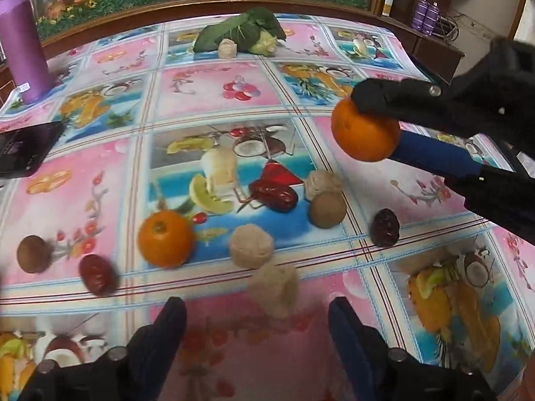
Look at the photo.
> Which is farther out, the red date at pixel 97,274 or the dark date at pixel 385,228?
dark date
> Before I do anything, I need to know how wide the pale ball at pixel 250,246 is. Measure in centimetres.
2.4
> Identify whichever of the leafy cauliflower and the pale ball at pixel 250,246 lies farther from the camera.
leafy cauliflower
> Depth reading at the tan ball at pixel 327,209 in centimetres?
15.3
> Work out how far the dark date at pixel 385,228 is from the leafy cauliflower at pixel 242,34. Measure in centimetres.
32.5
